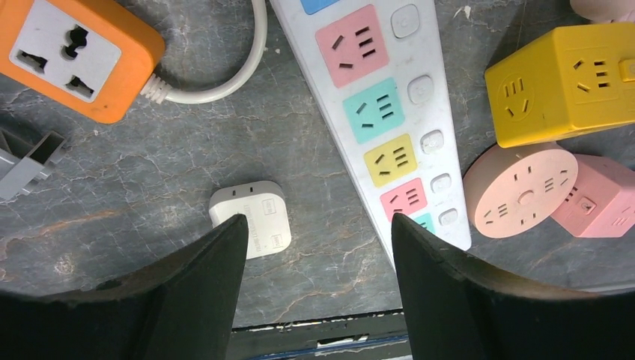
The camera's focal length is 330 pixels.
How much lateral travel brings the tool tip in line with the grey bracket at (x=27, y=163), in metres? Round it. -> left: 0.15
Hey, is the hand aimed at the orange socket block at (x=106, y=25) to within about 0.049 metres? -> No
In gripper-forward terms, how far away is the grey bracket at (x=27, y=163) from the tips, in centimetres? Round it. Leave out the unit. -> 3
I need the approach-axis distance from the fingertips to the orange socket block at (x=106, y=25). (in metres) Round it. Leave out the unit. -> 0.06
